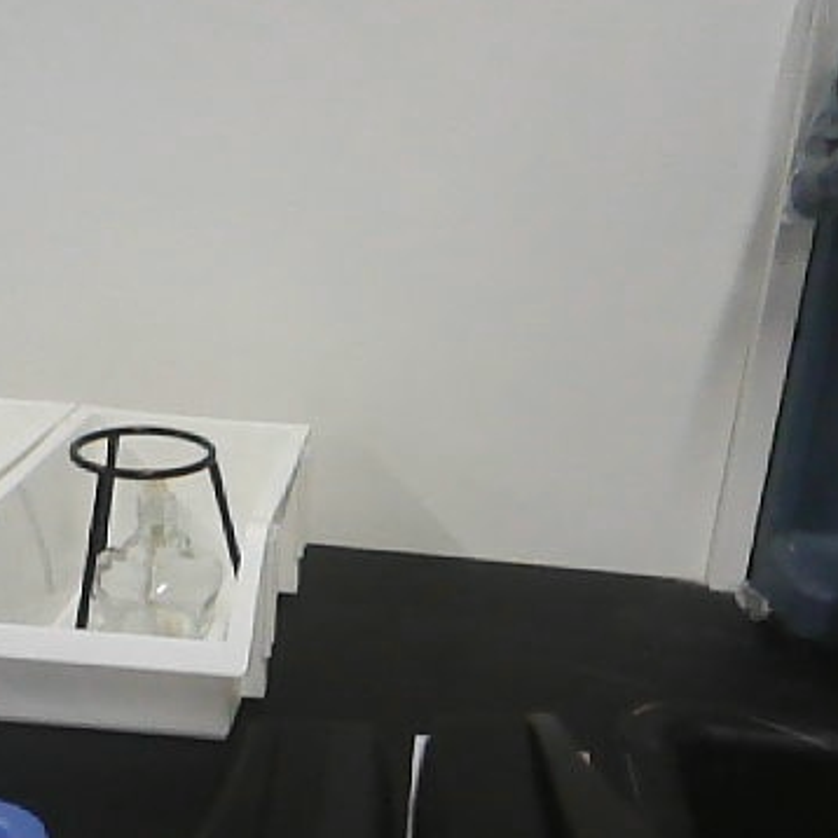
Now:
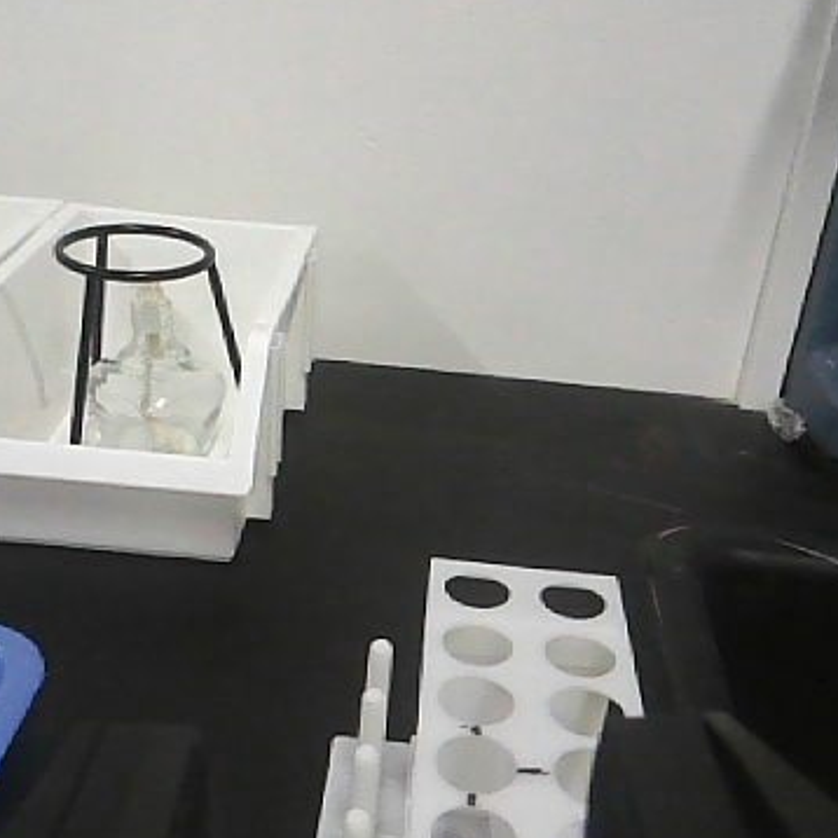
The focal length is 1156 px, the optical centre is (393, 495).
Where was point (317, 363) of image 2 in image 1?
[309, 548]
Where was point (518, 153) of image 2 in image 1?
[494, 358]
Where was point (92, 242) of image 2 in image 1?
[103, 443]
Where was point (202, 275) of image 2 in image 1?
[204, 472]
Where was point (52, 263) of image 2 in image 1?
[66, 462]
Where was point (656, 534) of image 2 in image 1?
[631, 712]
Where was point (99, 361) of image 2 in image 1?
[105, 550]
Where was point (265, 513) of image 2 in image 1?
[259, 692]
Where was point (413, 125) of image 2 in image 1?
[398, 334]
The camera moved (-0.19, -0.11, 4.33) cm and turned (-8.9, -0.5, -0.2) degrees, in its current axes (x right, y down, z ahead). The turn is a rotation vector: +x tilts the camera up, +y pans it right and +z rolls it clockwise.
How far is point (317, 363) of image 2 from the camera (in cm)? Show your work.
Same point in image 1: (309, 548)
Lens distortion: small
Without the rotation = (309, 548) rotated by (8.9, 0.5, 0.2) degrees = (319, 368)
Disparity in y = 368 - 363 = 5 px, too small to triangulate
Depth by eye ~ 80.6 cm
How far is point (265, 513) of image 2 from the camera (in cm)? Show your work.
Same point in image 1: (259, 692)
Lens distortion: small
Without the rotation = (259, 692) rotated by (8.9, 0.5, 0.2) degrees = (271, 510)
Disparity in x = 271 - 265 = 6 px, too small to triangulate
Depth by eye ~ 61.3 cm
